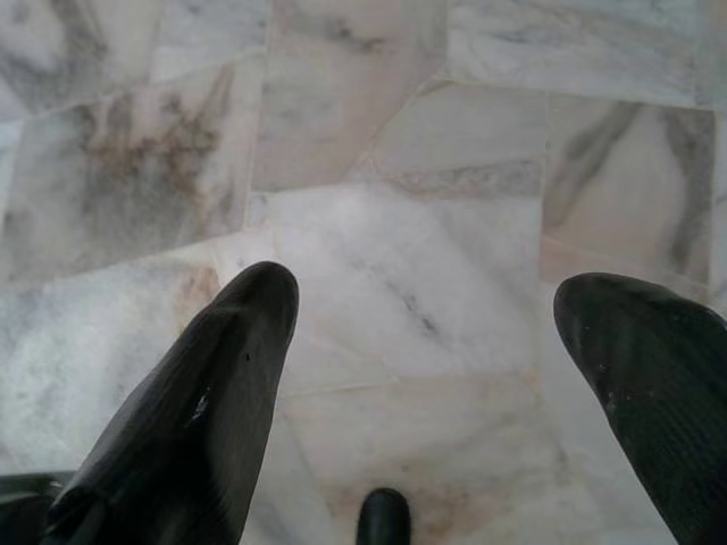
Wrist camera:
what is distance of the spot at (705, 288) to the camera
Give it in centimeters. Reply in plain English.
From where the picture was taken, the spot at (705, 288) is about 67.6 cm away.

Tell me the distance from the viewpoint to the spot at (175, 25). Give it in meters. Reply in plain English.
The spot at (175, 25) appears at a camera distance of 0.857 m.

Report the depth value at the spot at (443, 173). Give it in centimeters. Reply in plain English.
The depth of the spot at (443, 173) is 73.5 cm.

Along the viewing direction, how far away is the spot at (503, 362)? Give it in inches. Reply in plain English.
The range from the camera to the spot at (503, 362) is 25.8 in.

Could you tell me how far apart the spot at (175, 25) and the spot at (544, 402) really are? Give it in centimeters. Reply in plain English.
A string stretched from the spot at (175, 25) to the spot at (544, 402) would measure 91.2 cm.

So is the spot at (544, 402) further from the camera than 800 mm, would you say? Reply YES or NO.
NO

